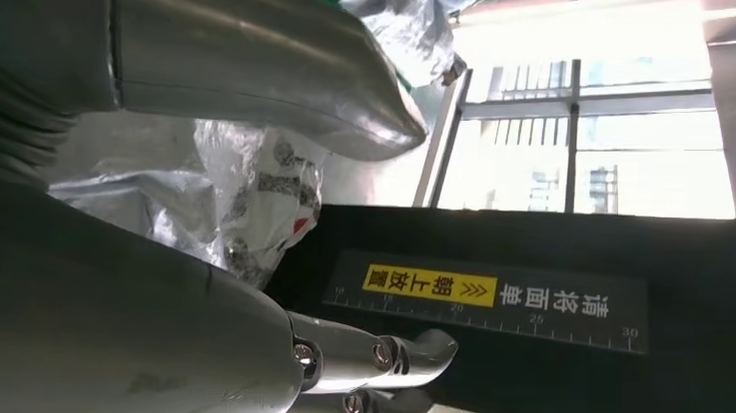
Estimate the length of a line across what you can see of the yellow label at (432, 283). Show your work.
True span ≈ 8.9 cm
Edges: (367, 275), (495, 292)
Span in pixels = √((495 - 367)² + (292 - 275)²) = 129 px
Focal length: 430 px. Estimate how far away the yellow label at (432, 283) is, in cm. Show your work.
Depth = focal length · true span / span in pixels = 430 · 8.9 / 129 = 29.7 cm
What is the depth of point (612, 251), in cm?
26.7
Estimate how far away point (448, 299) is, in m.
0.285
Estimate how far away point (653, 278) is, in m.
0.250
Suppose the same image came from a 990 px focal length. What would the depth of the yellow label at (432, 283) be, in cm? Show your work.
Depth = focal length · true span / span in pixels = 990 · 8.9 / 129 = 68.3 cm
